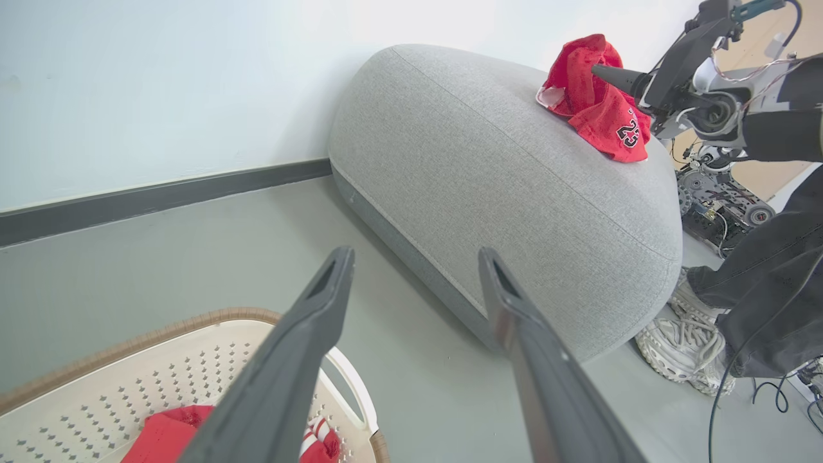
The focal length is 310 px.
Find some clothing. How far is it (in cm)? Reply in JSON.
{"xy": [575, 94], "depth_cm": 41.5}
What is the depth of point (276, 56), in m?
0.433
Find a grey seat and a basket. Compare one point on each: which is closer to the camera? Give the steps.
Grey seat: pixel (470, 172), depth ≈ 40.9 cm
Basket: pixel (75, 413), depth ≈ 21.0 cm
Comparison: 21.0 < 40.9
Closer to the camera: basket
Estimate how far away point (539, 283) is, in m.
0.399
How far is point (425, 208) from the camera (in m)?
0.458
